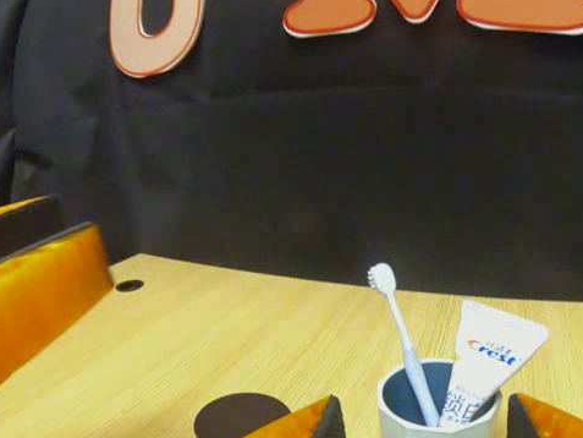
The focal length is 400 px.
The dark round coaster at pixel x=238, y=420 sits 29.4 centimeters from the camera.
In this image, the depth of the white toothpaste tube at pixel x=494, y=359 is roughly 15.6 centimeters.
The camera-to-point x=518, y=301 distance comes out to 42.3 centimeters.
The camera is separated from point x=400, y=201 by 45.1 centimeters.
